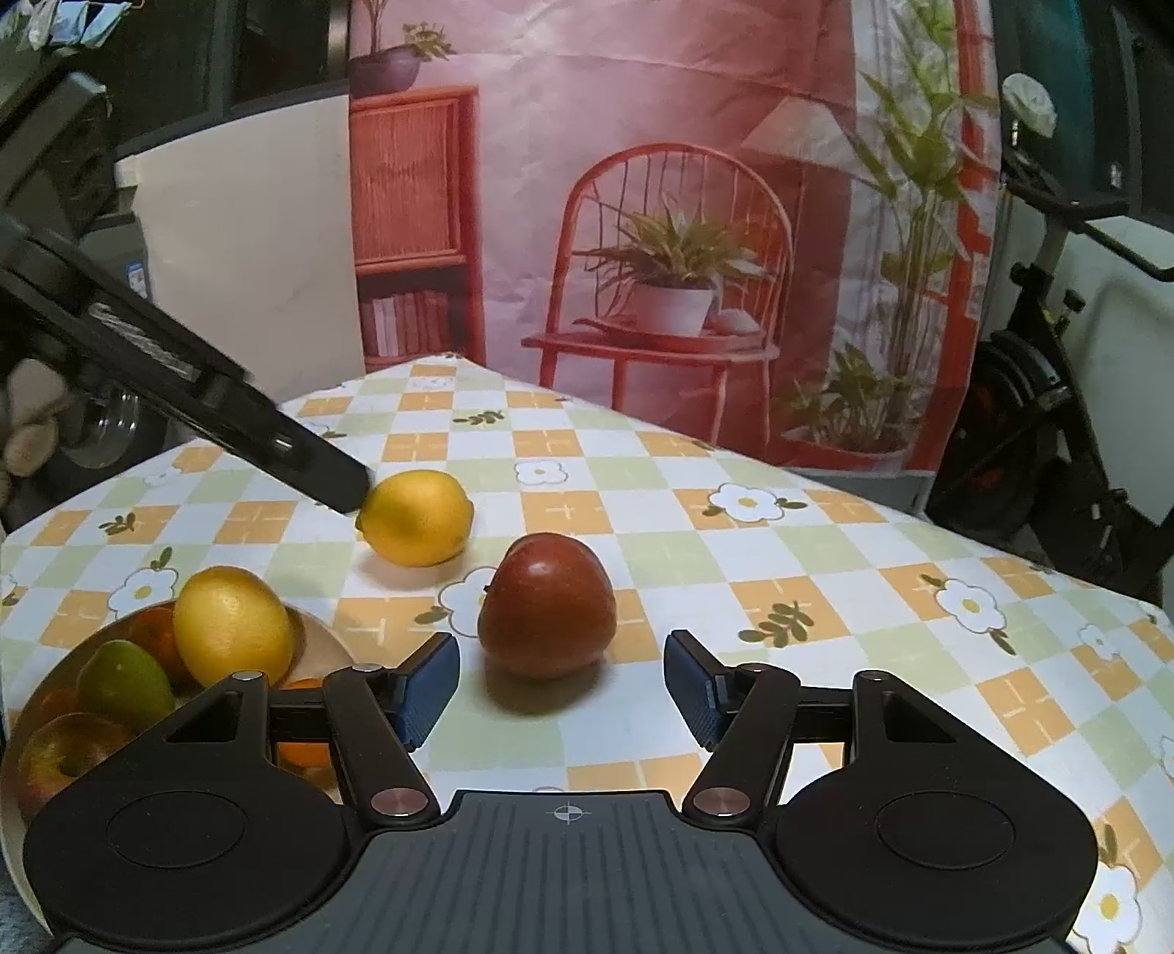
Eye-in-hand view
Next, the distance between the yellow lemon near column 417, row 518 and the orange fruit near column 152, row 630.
Around 15.2 centimeters.
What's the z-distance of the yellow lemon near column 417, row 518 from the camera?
Around 28.5 centimeters.
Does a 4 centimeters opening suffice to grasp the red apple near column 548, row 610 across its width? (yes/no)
No.
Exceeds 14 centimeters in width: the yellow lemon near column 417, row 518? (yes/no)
No.
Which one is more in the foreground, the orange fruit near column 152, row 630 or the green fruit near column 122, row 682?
The green fruit.
